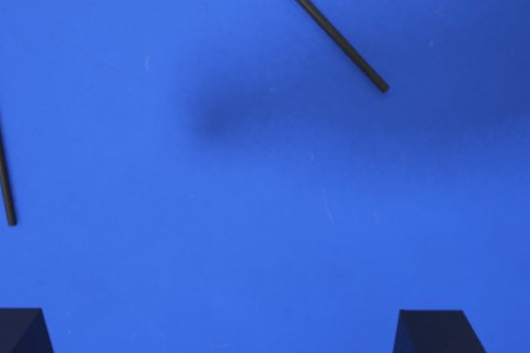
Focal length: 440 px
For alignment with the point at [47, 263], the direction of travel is left.
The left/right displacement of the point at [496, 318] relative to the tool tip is 5.0 inches right.
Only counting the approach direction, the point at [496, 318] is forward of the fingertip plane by 4.2 inches.
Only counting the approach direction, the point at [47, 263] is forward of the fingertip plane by 3.9 inches.
